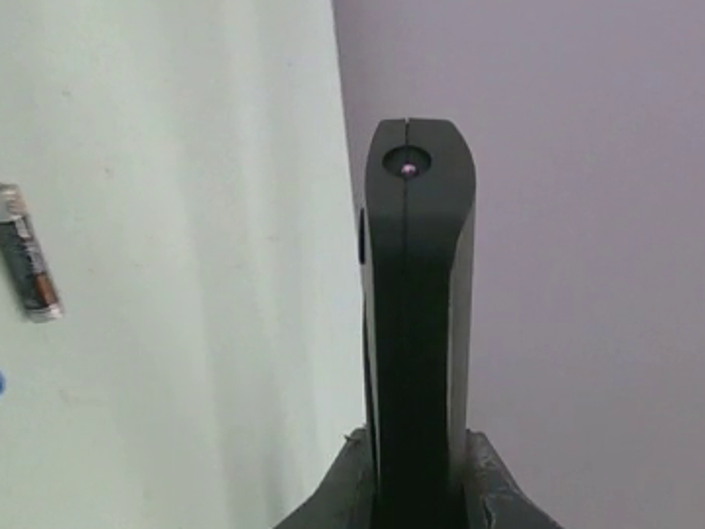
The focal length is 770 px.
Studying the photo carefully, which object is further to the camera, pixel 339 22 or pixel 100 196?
pixel 339 22

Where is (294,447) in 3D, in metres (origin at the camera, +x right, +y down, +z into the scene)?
(-0.035, 0.113, 0.470)

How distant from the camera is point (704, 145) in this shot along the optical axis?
656 millimetres

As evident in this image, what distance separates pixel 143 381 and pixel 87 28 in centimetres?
13.5

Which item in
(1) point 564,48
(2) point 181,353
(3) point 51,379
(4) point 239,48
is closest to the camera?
(3) point 51,379

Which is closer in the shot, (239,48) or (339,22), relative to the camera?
(239,48)

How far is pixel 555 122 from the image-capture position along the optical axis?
2.249 ft

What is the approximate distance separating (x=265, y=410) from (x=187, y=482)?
0.10 m

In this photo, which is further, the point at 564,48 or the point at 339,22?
the point at 339,22

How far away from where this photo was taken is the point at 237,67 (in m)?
0.44

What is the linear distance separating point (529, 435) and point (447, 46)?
37.5 centimetres

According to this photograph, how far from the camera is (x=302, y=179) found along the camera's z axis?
54.0 cm

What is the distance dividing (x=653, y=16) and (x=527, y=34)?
10.8cm

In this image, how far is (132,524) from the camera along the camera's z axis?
293mm

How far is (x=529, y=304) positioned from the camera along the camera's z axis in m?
0.71

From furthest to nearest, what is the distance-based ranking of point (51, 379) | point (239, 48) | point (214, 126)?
point (239, 48) → point (214, 126) → point (51, 379)

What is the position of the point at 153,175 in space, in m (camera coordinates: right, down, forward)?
(-0.083, -0.037, 0.339)

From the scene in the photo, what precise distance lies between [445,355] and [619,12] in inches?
25.81

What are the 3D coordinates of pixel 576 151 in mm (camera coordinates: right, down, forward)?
(203, -101, 684)

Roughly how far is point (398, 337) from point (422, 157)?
2.2 centimetres

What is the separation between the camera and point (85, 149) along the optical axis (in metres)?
0.29

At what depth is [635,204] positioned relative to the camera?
2.219 ft

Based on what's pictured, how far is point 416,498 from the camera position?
97 mm
